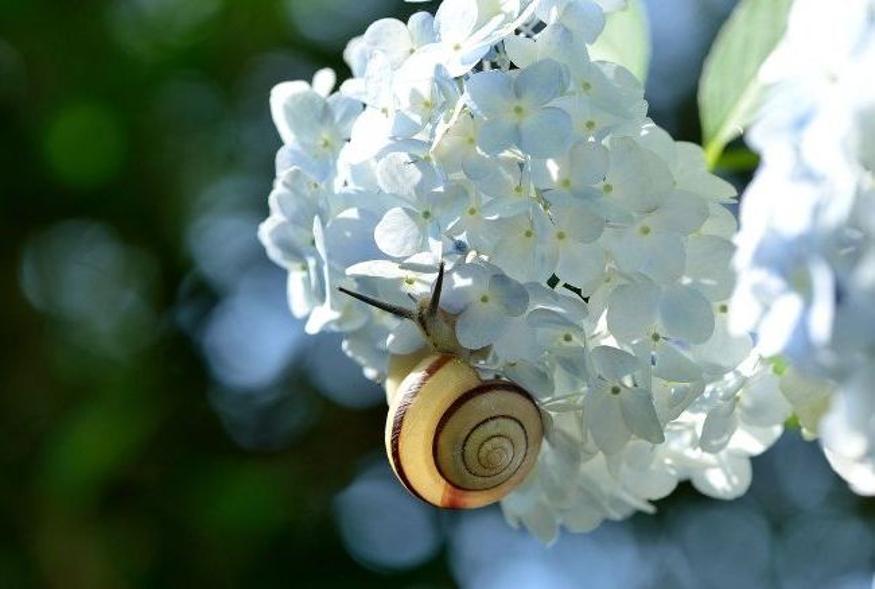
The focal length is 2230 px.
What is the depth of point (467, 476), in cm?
45.7
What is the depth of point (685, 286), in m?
0.445
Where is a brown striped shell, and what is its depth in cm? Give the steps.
Location: (458, 431)
Edge pixels: (388, 382), (524, 477)
Size in pixels = sqrt((524 - 388)^2 + (477 - 382)^2) = 166 px
True size ≈ 3.4 cm
Depth = focal length * true size / size in pixels = 2230 * 3.4 / 166 = 45.7 cm
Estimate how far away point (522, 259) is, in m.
0.436
